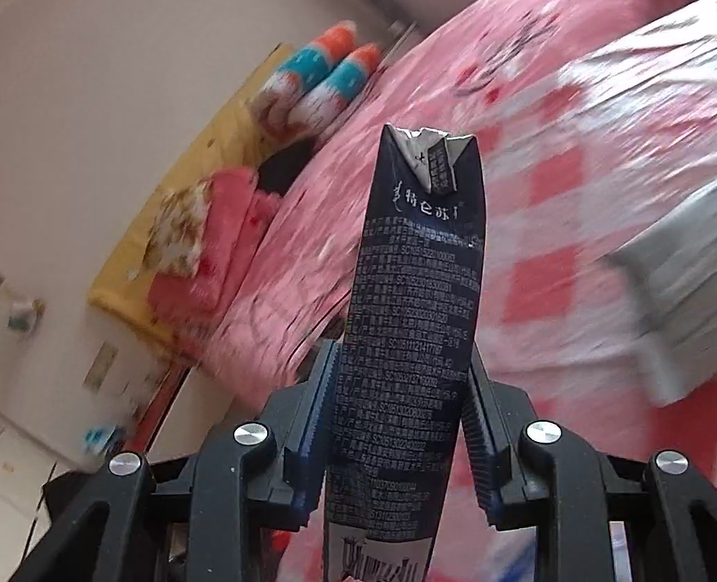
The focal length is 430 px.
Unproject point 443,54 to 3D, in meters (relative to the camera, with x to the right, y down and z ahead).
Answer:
(0.285, -0.822, 1.312)

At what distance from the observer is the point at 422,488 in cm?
9.9

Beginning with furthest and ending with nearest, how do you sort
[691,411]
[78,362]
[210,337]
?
1. [78,362]
2. [210,337]
3. [691,411]

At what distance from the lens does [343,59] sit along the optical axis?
2054mm

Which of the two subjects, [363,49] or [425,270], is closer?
[425,270]

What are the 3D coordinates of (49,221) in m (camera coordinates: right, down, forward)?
(-1.625, -0.300, 1.793)

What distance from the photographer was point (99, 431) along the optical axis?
1.757 metres

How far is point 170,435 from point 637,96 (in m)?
1.847

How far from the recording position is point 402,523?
9.8 centimetres

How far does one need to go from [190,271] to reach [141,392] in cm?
85.8

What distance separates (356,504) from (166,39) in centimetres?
278.9

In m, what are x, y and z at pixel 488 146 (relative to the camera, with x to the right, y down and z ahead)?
(0.141, -0.157, 0.435)

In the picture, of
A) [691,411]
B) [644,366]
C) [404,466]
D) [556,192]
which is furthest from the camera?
[556,192]

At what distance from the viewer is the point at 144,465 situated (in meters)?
0.073

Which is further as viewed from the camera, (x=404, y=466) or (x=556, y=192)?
(x=556, y=192)

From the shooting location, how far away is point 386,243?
10.6 cm

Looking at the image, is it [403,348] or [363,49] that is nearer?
[403,348]

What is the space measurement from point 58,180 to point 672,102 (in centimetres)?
245.4

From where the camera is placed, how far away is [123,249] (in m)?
1.966

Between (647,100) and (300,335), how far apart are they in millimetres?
729

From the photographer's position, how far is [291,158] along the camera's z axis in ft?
6.630

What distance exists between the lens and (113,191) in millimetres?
1969

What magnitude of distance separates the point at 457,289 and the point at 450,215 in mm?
19
